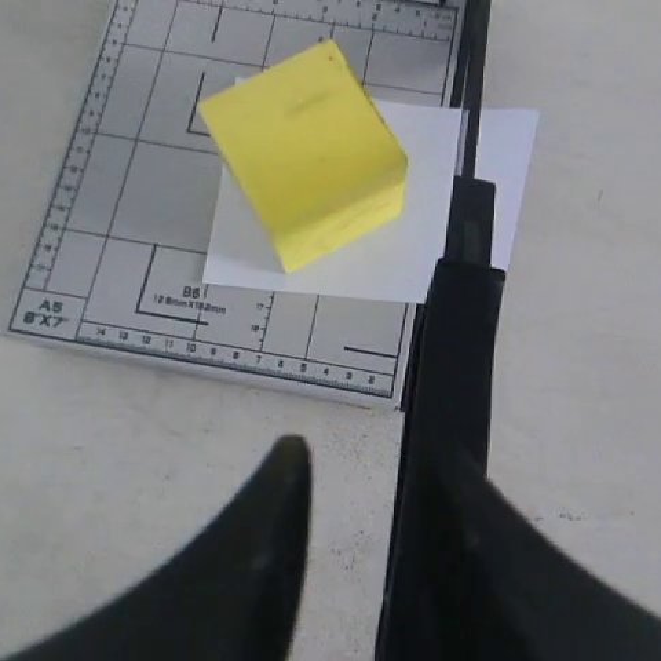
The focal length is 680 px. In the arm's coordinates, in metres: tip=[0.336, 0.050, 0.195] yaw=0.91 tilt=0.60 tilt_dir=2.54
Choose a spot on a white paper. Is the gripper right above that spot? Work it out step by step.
White paper: at (389, 265)
Spot straight below the gripper: (376, 475)
Offset right in the image ≈ 0.004 m
Offset up in the image ≈ 0.091 m
Image right, in the arm's axes = (cos(yaw), sin(yaw)) = (cos(0.91), sin(0.91)) = (0.614, 0.790)
Image up, in the arm's axes = (-sin(yaw), cos(yaw)) = (-0.790, 0.614)
Move = offset right * image right + offset up * image up = 0.004 * (0.614, 0.790) + 0.091 * (-0.790, 0.614) = (-0.069, 0.059) m
Goal = tip + move = (0.336, 0.050) + (-0.069, 0.059) = (0.267, 0.109) m
Length of the move = sqrt((-0.069)^2 + 0.059^2) = 0.091 m
Lined up (within 0.02 m)? 0.091 >= 0.02, so no
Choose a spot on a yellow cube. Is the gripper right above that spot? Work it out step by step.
Yellow cube: at (306, 143)
Spot straight below the gripper: (376, 475)
Offset right in the image ≈ -0.028 m
Offset up in the image ≈ 0.120 m
Image right, in the arm's axes = (cos(yaw), sin(yaw)) = (cos(0.91), sin(0.91)) = (0.614, 0.790)
Image up, in the arm's axes = (-sin(yaw), cos(yaw)) = (-0.790, 0.614)
Move = offset right * image right + offset up * image up = -0.028 * (0.614, 0.790) + 0.120 * (-0.790, 0.614) = (-0.112, 0.052) m
Goal = tip + move = (0.336, 0.050) + (-0.112, 0.052) = (0.224, 0.102) m
Length of the move = sqrt((-0.112)^2 + 0.052^2) = 0.123 m
Lined up (within 0.02 m)? 0.123 >= 0.02, so no
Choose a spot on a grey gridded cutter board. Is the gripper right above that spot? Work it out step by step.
Grey gridded cutter board: at (113, 288)
Spot straight below the gripper: (376, 475)
Offset right in the image ≈ -0.118 m
Offset up in the image ≈ 0.078 m
Image right, in the arm's axes = (cos(yaw), sin(yaw)) = (cos(0.91), sin(0.91)) = (0.614, 0.790)
Image up, in the arm's axes = (-sin(yaw), cos(yaw)) = (-0.790, 0.614)
Move = offset right * image right + offset up * image up = -0.118 * (0.614, 0.790) + 0.078 * (-0.790, 0.614) = (-0.134, -0.045) m
Goal = tip + move = (0.336, 0.050) + (-0.134, -0.045) = (0.202, 0.005) m
Length of the move = sqrt((-0.134)^2 + (-0.045)^2) = 0.141 m
Lined up (within 0.02 m)? 0.141 >= 0.02, so no
